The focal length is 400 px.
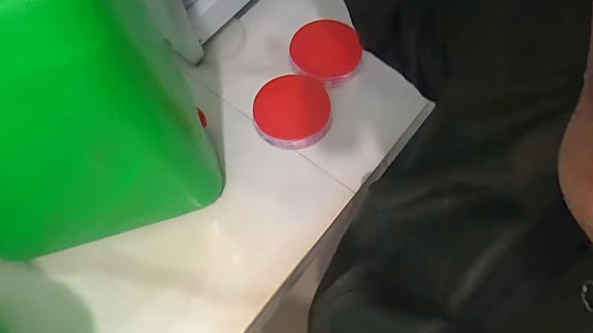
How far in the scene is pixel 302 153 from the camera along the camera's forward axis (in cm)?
60.6

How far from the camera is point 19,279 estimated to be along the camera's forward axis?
1.842ft

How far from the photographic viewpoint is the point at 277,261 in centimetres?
54.8

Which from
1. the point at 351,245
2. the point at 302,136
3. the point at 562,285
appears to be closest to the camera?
the point at 562,285

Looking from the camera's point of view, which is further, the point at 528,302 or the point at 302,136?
the point at 302,136

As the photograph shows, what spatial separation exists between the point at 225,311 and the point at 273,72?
39.6 cm

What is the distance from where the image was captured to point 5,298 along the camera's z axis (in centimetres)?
56.0

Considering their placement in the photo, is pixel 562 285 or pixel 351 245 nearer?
pixel 562 285

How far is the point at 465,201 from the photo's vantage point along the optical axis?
0.283 metres

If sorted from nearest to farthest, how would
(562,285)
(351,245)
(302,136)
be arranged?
(562,285) < (351,245) < (302,136)

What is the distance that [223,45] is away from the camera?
2.283 ft

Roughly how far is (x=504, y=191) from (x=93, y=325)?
513mm

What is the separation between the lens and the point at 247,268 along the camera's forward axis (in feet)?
1.781

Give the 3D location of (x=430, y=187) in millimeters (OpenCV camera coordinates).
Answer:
(109, 17, 325)

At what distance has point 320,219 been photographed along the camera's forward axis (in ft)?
1.873

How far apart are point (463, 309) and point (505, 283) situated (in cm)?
3.8

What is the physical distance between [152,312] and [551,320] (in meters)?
0.475

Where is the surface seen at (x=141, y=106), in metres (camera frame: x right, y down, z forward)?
(-0.145, -0.056, 0.373)

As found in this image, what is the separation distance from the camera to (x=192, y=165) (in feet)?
1.629

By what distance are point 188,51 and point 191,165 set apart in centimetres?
24.5

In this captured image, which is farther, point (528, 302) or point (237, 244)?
point (237, 244)

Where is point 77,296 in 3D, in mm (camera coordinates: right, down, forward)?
(-292, 173, 536)

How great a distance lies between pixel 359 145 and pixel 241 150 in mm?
177
